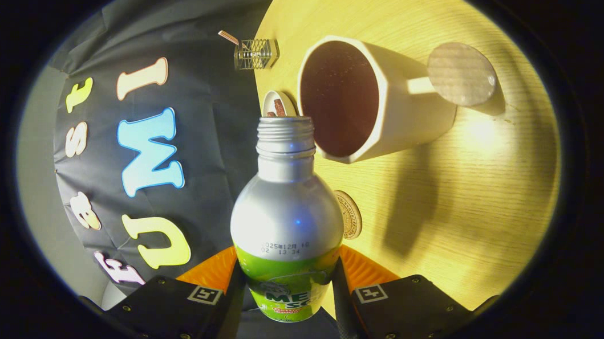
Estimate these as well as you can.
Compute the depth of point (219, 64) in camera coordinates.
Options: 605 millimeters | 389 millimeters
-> 605 millimeters
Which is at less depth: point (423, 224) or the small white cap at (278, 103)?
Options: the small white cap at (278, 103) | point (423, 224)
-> point (423, 224)
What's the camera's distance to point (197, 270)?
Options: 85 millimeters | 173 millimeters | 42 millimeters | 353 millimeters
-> 85 millimeters
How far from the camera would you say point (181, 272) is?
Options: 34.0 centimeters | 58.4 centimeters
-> 58.4 centimeters
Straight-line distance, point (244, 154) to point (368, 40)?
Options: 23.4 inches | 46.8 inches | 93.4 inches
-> 23.4 inches
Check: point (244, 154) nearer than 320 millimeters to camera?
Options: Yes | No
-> No
